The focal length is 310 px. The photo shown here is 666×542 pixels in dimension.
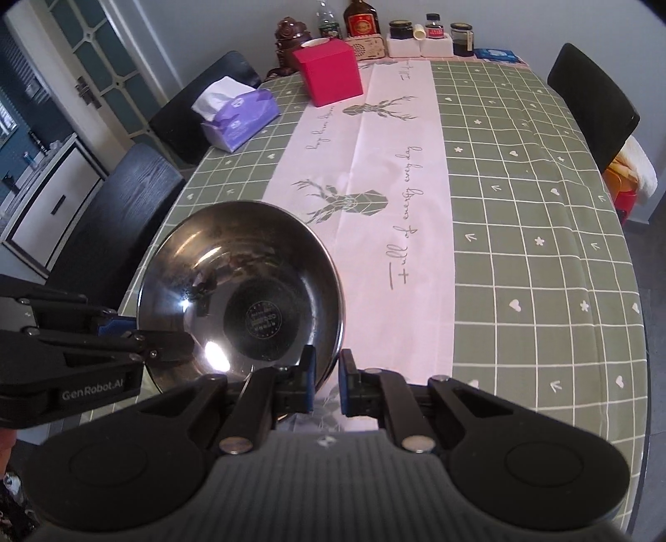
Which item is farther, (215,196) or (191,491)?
(215,196)

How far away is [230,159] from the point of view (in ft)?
1.94

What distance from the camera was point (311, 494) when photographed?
43mm

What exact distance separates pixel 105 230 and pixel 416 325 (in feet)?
1.85

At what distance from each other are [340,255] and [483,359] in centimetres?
21.8

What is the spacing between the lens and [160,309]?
6.79 inches

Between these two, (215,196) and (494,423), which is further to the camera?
(215,196)

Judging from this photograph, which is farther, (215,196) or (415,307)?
(215,196)

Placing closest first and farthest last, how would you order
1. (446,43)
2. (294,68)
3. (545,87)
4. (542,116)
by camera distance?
1. (542,116)
2. (545,87)
3. (446,43)
4. (294,68)

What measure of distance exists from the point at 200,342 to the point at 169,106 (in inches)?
26.87

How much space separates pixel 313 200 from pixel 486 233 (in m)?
0.26

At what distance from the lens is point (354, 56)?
53.8 centimetres

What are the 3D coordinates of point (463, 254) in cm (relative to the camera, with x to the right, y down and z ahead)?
(16.8, -3.3, 36.3)

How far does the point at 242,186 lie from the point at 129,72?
4.274ft

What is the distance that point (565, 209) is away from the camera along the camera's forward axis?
353 mm

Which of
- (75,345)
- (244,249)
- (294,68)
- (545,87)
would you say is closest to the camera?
(75,345)

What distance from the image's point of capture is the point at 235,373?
190 millimetres

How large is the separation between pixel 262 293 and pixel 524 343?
28.1 centimetres

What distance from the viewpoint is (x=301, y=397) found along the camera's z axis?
0.303ft

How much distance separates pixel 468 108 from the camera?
519 millimetres

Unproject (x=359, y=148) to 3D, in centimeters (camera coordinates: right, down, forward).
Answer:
(5.5, -23.2, 51.0)

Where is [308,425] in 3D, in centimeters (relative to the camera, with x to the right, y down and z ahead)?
(-2.1, 15.1, 30.2)

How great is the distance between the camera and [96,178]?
4.938 ft
